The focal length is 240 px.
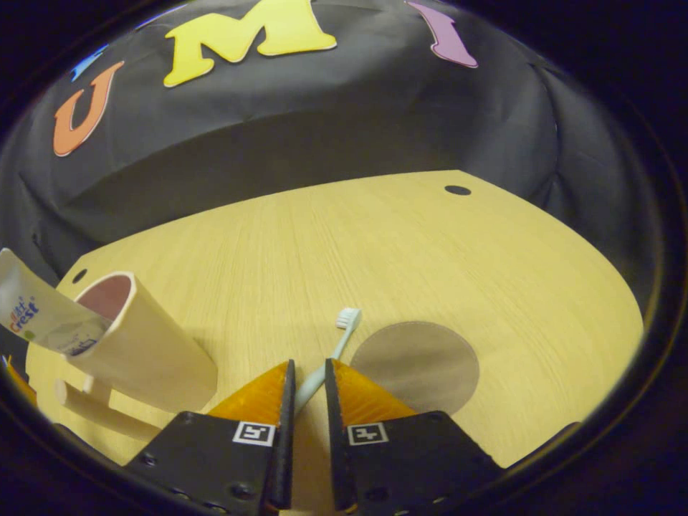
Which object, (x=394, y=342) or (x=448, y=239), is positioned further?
(x=448, y=239)

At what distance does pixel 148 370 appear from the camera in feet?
0.230

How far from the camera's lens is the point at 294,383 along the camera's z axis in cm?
12.0

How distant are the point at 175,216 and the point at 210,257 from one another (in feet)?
0.793

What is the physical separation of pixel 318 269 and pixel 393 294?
8.0cm

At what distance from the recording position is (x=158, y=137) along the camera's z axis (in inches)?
10.40

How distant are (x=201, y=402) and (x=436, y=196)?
0.433 m

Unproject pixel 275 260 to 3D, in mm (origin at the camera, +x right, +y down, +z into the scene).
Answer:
(-75, 3, 247)

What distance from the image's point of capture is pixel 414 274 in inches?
8.30

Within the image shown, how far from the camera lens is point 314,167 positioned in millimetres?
414

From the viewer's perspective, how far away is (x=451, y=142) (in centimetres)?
40.3

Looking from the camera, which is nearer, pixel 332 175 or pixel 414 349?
pixel 414 349

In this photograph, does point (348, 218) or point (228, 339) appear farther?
point (348, 218)

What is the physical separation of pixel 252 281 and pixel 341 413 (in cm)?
17.5

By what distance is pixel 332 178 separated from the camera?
0.443 m

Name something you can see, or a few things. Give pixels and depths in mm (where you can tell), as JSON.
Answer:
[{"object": "cup", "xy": [147, 351], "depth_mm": 71}, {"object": "worktop", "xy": [426, 244], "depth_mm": 252}, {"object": "toothpaste", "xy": [36, 314]}, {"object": "coaster", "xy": [416, 358], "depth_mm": 138}, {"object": "toothbrush", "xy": [313, 383], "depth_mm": 127}]

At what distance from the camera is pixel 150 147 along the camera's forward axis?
267mm

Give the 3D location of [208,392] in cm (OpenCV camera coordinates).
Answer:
(-9.1, 10.8, 11.4)
